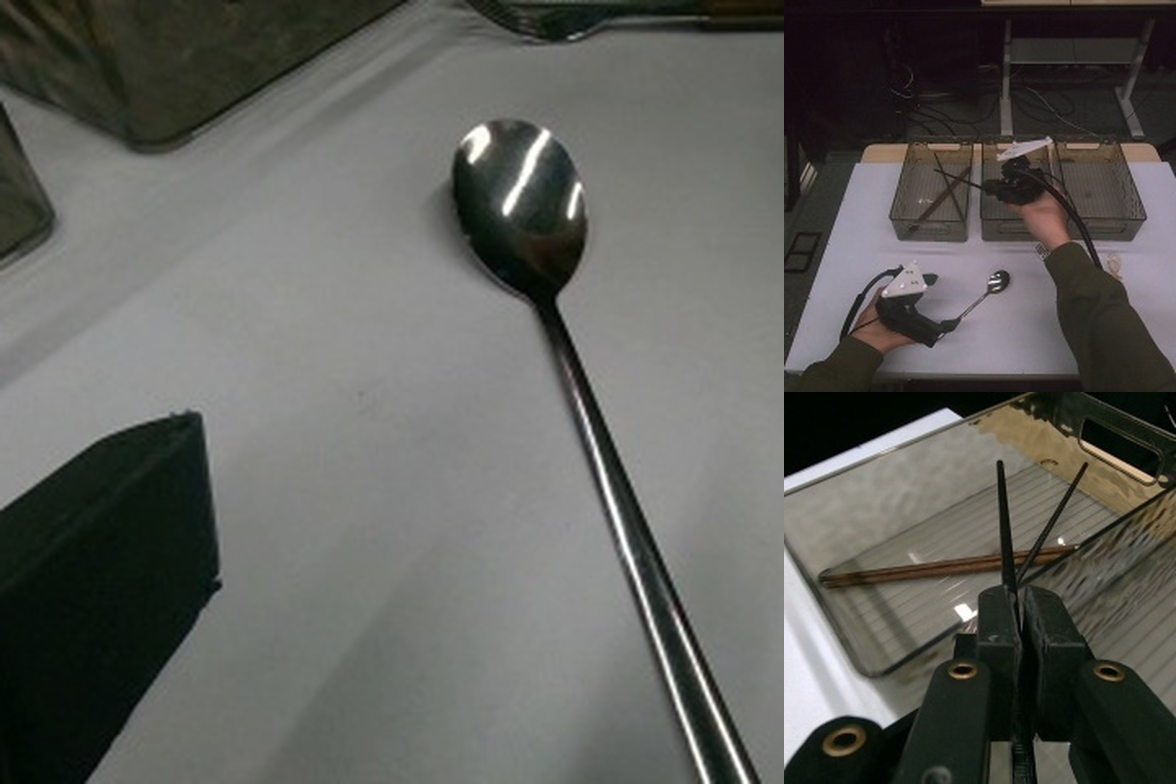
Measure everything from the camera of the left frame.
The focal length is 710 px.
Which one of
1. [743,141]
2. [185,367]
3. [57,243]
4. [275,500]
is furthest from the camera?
[743,141]

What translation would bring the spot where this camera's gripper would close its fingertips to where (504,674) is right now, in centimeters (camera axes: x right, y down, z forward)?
(-0.6, 4.2, 1.2)

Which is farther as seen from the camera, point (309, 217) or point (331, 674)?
point (309, 217)

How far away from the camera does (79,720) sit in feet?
0.219

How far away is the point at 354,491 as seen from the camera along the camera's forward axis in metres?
0.146

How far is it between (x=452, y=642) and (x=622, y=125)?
0.174 meters

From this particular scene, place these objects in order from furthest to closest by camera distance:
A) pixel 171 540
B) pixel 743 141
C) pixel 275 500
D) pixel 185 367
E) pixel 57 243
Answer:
pixel 743 141 → pixel 57 243 → pixel 185 367 → pixel 275 500 → pixel 171 540

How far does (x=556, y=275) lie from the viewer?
0.177 metres

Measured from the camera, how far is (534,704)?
4.70 inches

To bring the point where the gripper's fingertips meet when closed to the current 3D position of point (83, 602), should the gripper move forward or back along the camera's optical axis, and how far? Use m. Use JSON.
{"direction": "back", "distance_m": 0.044}

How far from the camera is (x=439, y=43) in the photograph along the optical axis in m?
0.252

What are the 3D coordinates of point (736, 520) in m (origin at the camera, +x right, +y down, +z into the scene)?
(0.071, 0.027, 0.137)

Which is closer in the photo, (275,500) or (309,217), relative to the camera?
(275,500)

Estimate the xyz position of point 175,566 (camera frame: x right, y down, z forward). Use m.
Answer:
(-0.023, 0.019, 0.080)

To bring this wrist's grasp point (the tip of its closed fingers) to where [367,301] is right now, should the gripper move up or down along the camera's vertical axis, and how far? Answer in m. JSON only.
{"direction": "up", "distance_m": 0.030}

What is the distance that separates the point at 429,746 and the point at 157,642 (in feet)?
0.191

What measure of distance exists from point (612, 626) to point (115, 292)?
0.137 m

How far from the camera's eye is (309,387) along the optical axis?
0.534ft

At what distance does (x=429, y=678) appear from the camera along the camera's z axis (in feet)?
0.404

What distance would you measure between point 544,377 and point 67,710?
0.391 ft

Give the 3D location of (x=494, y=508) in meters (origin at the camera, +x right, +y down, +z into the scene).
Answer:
(0.021, 0.023, 0.142)

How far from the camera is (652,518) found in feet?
0.455

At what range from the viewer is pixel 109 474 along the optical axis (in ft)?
0.243

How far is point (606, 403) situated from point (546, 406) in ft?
0.045

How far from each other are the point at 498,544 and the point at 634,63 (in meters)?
0.195

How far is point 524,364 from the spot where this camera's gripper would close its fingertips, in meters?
0.055

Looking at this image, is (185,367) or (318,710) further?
(185,367)
